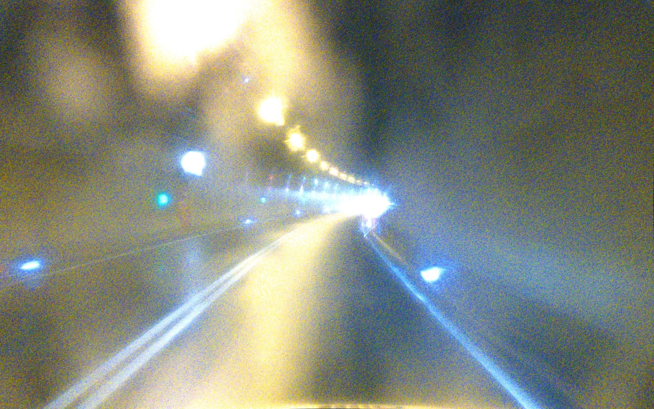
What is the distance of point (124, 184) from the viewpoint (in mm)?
19126

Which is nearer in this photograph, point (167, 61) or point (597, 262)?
point (597, 262)

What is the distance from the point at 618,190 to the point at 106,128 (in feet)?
49.5

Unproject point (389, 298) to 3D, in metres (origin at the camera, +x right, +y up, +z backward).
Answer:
(0.93, -1.51, -8.98)

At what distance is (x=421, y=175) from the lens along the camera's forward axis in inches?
796

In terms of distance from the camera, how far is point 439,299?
28.9 ft

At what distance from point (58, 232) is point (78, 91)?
365cm

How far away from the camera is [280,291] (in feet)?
30.1

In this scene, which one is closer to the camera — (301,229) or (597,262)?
(597,262)

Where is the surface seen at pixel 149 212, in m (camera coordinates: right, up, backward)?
(-6.96, -0.41, -20.95)

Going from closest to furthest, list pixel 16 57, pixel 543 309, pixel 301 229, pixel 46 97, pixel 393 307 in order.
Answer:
pixel 543 309
pixel 393 307
pixel 16 57
pixel 46 97
pixel 301 229

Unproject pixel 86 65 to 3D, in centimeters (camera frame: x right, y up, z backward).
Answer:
(-637, 335, -1424)

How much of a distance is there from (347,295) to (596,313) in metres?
3.86

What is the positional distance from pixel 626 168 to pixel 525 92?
3145 millimetres

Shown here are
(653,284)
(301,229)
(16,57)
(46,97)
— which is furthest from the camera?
(301,229)

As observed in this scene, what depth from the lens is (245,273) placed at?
1149 centimetres

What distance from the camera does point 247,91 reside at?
62.4 ft

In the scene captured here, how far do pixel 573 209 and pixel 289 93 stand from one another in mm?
13235

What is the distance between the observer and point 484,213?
11.8 meters

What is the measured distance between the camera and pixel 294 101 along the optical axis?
21042 millimetres

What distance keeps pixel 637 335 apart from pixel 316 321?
145 inches

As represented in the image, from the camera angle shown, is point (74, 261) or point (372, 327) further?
point (74, 261)

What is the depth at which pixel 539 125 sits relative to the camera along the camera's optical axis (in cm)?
867
